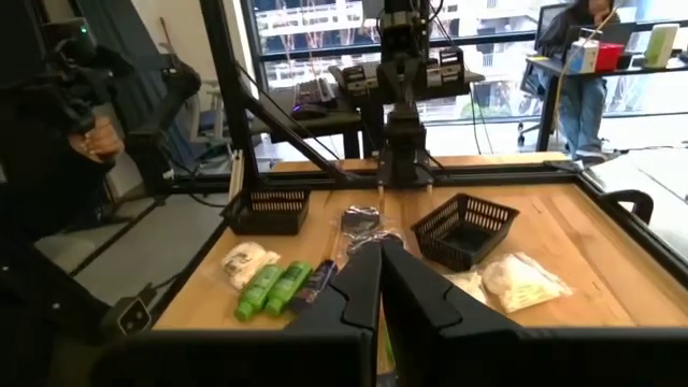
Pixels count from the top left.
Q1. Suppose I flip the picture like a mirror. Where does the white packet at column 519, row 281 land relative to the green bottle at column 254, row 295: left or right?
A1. left

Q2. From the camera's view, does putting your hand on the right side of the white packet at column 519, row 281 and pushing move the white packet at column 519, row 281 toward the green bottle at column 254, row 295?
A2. yes

